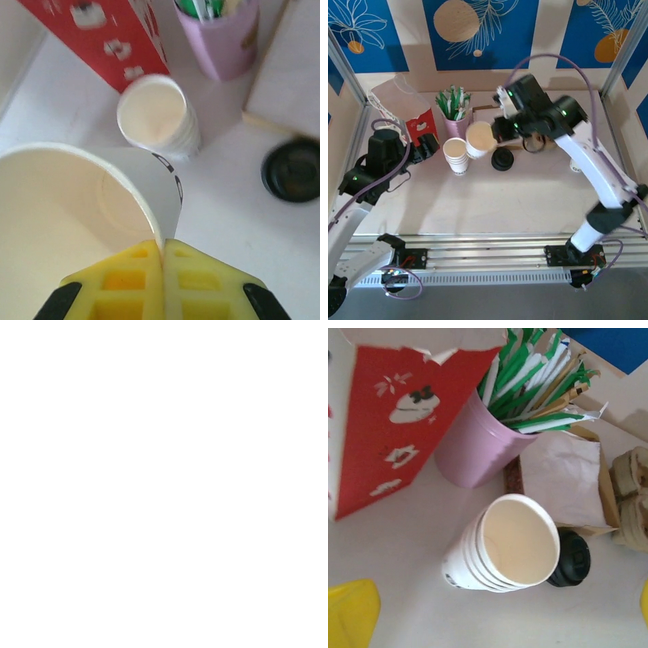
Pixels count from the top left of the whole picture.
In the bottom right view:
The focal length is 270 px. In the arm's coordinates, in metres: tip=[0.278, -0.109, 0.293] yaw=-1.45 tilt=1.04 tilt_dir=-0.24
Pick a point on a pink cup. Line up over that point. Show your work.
Pink cup: at (470, 445)
Where the gripper would land: (385, 621)
Offset right in the image ≈ 0.048 m
Offset up in the image ≈ 0.202 m
Image right, in the arm's axes = (cos(yaw), sin(yaw)) = (cos(-1.45), sin(-1.45)) = (0.121, -0.993)
Image up, in the arm's axes = (-sin(yaw), cos(yaw)) = (0.993, 0.121)
Move = offset right * image right + offset up * image up = 0.048 * (0.121, -0.993) + 0.202 * (0.993, 0.121) = (0.206, -0.023) m
Goal = tip + move = (0.278, -0.109) + (0.206, -0.023) = (0.484, -0.132) m
Distance to move = sqrt(0.206^2 + (-0.023)^2) = 0.207 m
Lined up before moving (within 0.02 m)? 0.207 >= 0.02, so no
